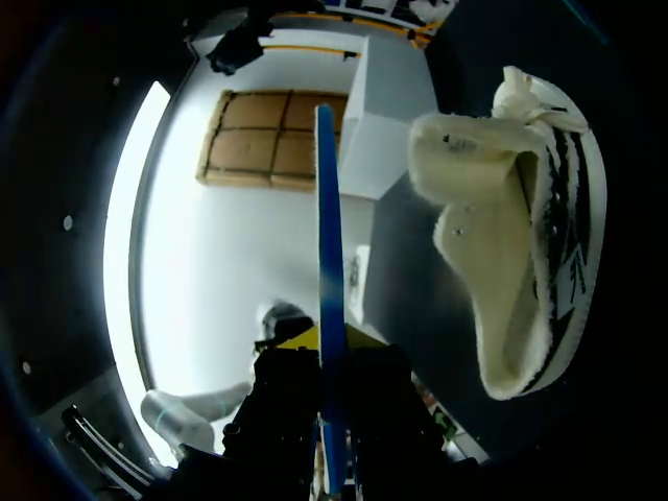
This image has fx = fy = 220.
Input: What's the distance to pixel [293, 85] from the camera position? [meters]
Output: 1.5 m
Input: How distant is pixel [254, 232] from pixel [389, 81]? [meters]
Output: 1.4 m
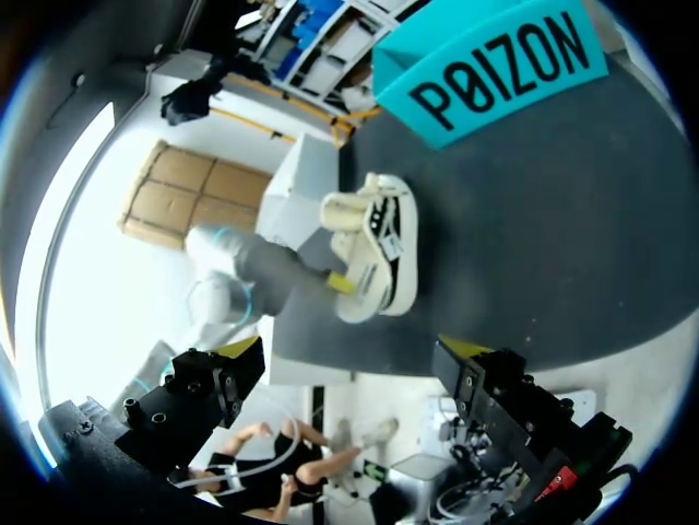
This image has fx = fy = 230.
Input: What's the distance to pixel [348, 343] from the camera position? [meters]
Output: 0.4 m
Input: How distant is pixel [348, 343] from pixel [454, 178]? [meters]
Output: 0.4 m
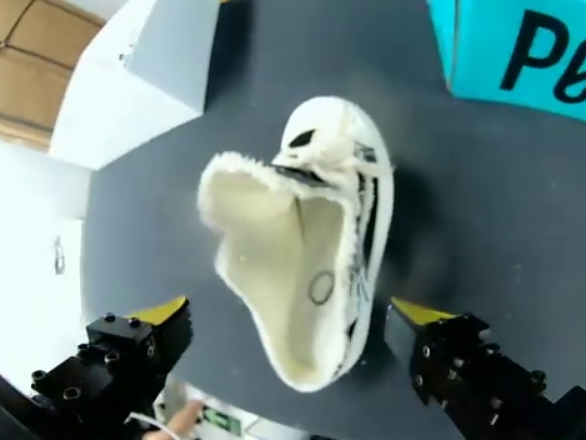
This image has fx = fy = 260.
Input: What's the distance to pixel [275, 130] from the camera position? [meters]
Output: 0.3 m
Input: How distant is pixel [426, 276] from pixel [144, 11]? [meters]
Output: 0.6 m
